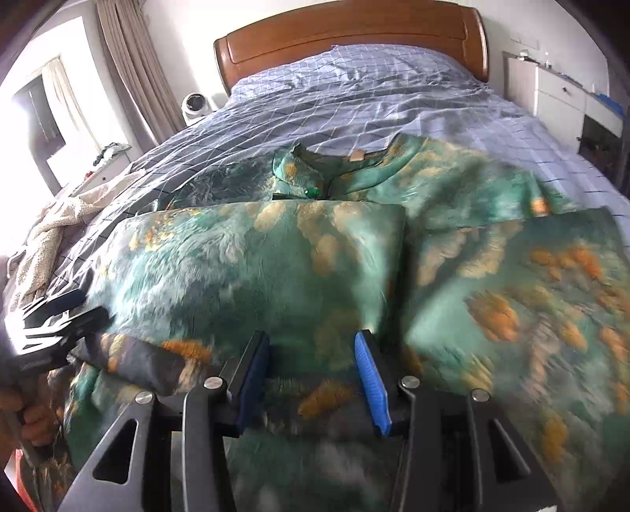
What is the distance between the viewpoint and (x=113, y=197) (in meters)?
0.41

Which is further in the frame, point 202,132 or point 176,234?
point 202,132

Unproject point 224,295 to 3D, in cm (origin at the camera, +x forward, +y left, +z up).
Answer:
(12.1, 4.5, -1.3)

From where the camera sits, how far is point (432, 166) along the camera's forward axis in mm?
162

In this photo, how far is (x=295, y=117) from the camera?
1.486ft

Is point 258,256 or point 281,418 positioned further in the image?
point 258,256

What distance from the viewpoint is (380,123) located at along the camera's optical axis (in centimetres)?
34.3

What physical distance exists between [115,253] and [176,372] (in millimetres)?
153

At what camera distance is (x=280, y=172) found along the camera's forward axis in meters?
0.20

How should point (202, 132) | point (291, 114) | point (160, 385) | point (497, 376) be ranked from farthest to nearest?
point (202, 132), point (291, 114), point (160, 385), point (497, 376)

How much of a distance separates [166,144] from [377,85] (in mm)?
800

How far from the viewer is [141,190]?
36.0 cm

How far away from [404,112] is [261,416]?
0.50m

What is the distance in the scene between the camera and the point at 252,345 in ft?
0.31

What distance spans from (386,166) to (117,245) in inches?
10.30

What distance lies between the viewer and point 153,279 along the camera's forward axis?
0.14 meters

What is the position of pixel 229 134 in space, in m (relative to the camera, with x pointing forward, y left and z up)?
(0.470, 0.187, 0.315)

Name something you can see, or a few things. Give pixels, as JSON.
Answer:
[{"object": "bright window", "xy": [39, 117]}, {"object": "headboard", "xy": [354, 35]}, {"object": "checked bed", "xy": [354, 91]}]
